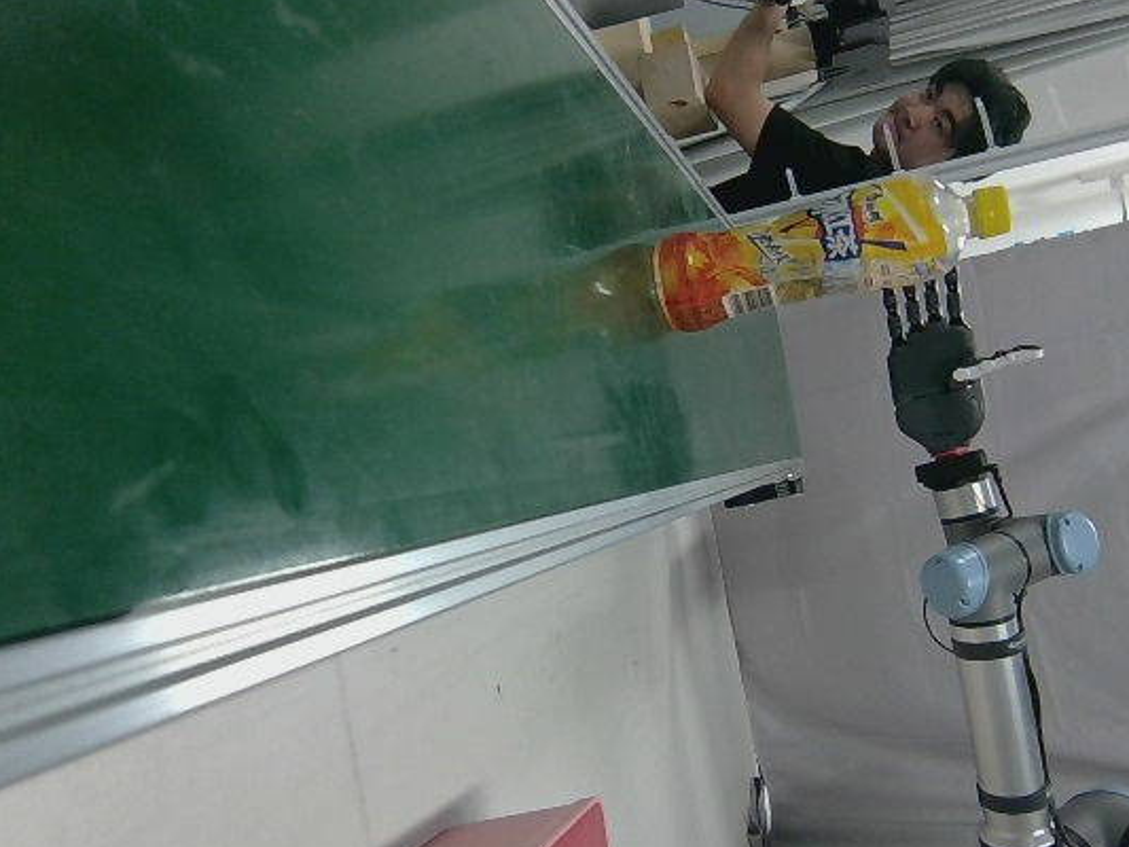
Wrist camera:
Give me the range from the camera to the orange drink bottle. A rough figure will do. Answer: Somewhere near 635mm.
